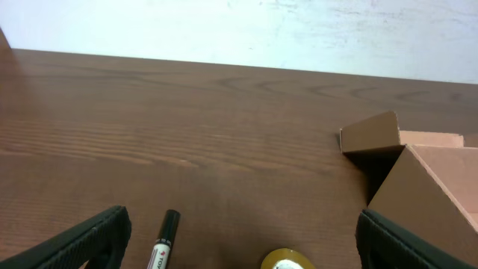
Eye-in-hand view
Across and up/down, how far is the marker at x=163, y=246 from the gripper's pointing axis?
left by 7.2 centimeters, down by 12.1 centimeters
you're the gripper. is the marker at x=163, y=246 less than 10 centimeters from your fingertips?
no
